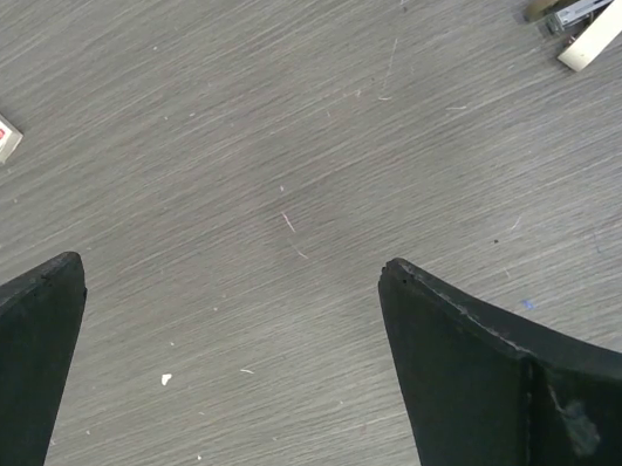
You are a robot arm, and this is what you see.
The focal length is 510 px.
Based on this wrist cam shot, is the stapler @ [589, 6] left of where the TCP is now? no
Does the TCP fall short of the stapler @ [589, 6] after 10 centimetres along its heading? yes
